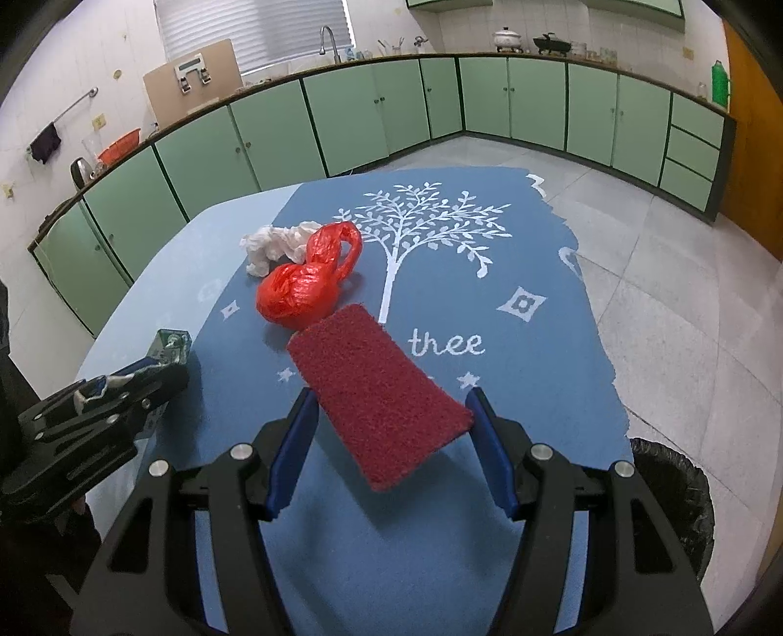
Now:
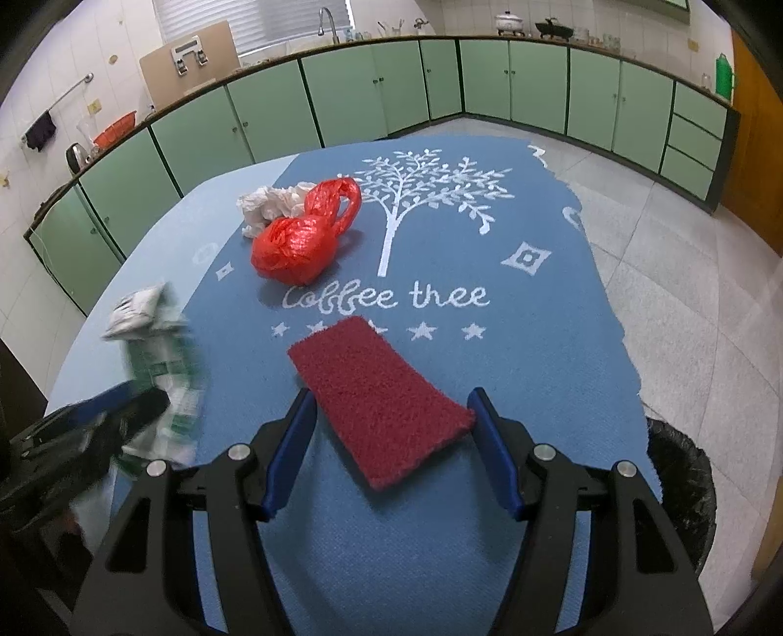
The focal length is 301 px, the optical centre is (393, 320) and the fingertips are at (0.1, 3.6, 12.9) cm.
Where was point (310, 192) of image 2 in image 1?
[312, 237]
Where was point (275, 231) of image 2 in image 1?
[279, 279]
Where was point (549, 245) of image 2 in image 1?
[544, 290]
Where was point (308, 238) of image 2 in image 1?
[311, 287]
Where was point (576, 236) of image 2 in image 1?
[571, 278]
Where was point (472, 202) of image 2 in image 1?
[471, 242]
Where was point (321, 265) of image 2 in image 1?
[324, 312]
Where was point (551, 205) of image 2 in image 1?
[547, 245]
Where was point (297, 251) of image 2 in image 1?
[301, 300]
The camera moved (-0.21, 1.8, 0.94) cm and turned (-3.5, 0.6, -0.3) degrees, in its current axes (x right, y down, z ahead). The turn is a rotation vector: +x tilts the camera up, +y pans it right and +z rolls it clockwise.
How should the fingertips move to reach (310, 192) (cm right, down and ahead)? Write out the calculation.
Match in image 1: (312, 237)
Lens distortion: too large to triangulate
Depth by eye ≈ 19.9 cm
Right of the camera ≈ -6.0 cm
Down from the camera ≈ -9.3 cm
Offset = (right, down, depth) − fingertips = (-6.0, -9.3, 19.9) − (0.1, 3.6, 12.9) = (-6.1, -12.9, 7.0) cm
Between the fingers? no
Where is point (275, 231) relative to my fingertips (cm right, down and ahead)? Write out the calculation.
Match in image 1: (279, 279)
Lens distortion: too large to triangulate
Depth by eye ≈ 17.8 cm
Right of the camera ≈ -7.6 cm
Down from the camera ≈ -5.8 cm
Offset = (right, down, depth) − fingertips = (-7.6, -5.8, 17.8) − (0.1, 3.6, 12.9) = (-7.7, -9.4, 4.9) cm
Between the fingers? no
